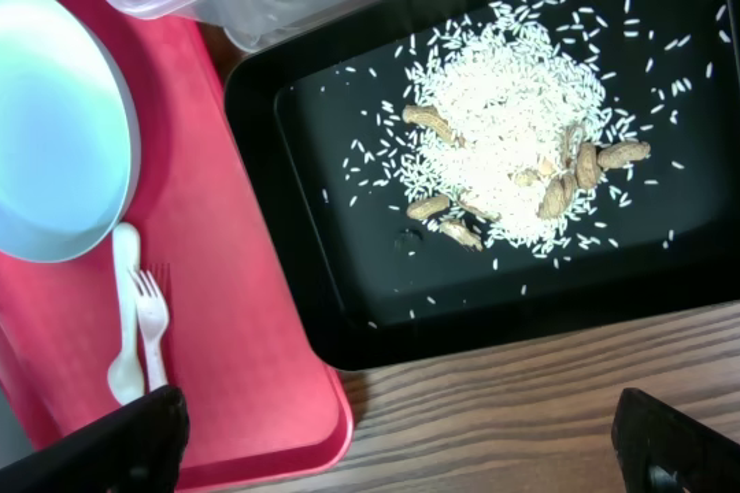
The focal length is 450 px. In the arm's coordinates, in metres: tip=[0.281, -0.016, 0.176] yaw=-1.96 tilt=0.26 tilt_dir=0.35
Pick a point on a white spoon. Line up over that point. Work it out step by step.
White spoon: at (125, 370)
Going straight down, the gripper lands at: (455, 235)
Offset right in the picture ≈ -0.250 m
Offset up in the picture ≈ -0.119 m
Picture right, in the arm's axes = (cos(yaw), sin(yaw)) = (cos(-1.96), sin(-1.96)) = (-0.379, -0.925)
Picture up, in the arm's axes = (-sin(yaw), cos(yaw)) = (0.925, -0.379)
Move = offset right × picture right + offset up × picture up = -0.250 × (-0.379, -0.925) + (-0.119) × (0.925, -0.379) = (-0.015, 0.276) m
Target = tip + move = (0.281, -0.016) + (-0.015, 0.276) = (0.266, 0.260) m
Distance to move = √((-0.015)² + 0.276²) = 0.276 m
Lined up to begin with (within 0.02 m)? 0.276 ≥ 0.02, so no
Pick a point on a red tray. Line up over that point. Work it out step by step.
Red tray: at (269, 408)
Going straight down, the gripper lands at: (455, 235)
Offset right in the picture ≈ -0.133 m
Offset up in the picture ≈ -0.140 m
Picture right, in the arm's axes = (cos(yaw), sin(yaw)) = (cos(-1.96), sin(-1.96)) = (-0.379, -0.925)
Picture up, in the arm's axes = (-sin(yaw), cos(yaw)) = (0.925, -0.379)
Move = offset right × picture right + offset up × picture up = -0.133 × (-0.379, -0.925) + (-0.140) × (0.925, -0.379) = (-0.079, 0.176) m
Target = tip + move = (0.281, -0.016) + (-0.079, 0.176) = (0.202, 0.160) m
Distance to move = √((-0.079)² + 0.176²) = 0.193 m
Lined up to begin with (within 0.02 m)? 0.193 ≥ 0.02, so no
